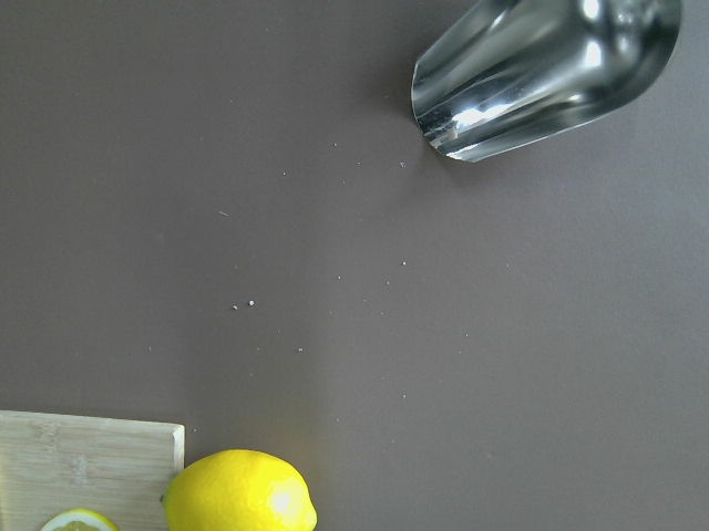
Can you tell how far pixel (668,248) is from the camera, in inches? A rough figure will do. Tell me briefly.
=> The range from the camera to pixel (668,248) is 13in.
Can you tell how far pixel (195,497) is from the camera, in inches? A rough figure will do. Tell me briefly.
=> The range from the camera to pixel (195,497) is 12in.
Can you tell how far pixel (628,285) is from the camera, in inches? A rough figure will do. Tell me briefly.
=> The range from the camera to pixel (628,285) is 13in.
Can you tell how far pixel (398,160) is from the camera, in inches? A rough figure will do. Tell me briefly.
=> The range from the camera to pixel (398,160) is 13in.
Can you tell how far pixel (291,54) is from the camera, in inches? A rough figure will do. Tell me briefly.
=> The range from the camera to pixel (291,54) is 13in.
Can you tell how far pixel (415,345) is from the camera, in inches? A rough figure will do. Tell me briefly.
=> The range from the camera to pixel (415,345) is 13in.
